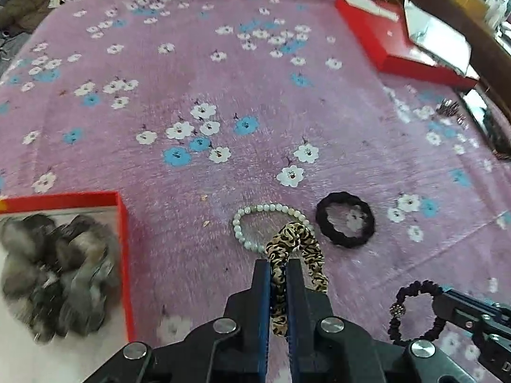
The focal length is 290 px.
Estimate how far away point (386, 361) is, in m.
0.066
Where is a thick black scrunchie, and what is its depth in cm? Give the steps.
Position in the image: (342, 198)
Endpoints: (322, 199), (369, 238)
Apparent size = √((369 − 322)² + (238 − 199)²) = 61 px
True size ≈ 5.7 cm
Depth = focal length × true size ÷ apparent size = 290 × 5.7 ÷ 61 = 27.1 cm
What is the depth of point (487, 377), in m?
0.201
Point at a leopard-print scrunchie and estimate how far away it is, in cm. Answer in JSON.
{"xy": [294, 236], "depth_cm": 13.9}
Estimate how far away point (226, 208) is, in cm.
24.8
